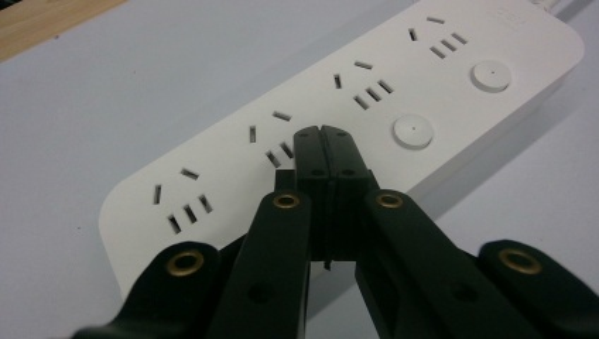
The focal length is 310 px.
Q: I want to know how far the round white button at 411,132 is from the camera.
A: 11.4 centimetres
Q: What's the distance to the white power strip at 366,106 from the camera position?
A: 12.2 centimetres
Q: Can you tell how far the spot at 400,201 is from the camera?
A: 7.8 centimetres
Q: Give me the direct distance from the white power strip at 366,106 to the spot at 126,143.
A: 12.6 centimetres
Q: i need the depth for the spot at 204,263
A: 6.2 centimetres
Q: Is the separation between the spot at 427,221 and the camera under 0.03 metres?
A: no
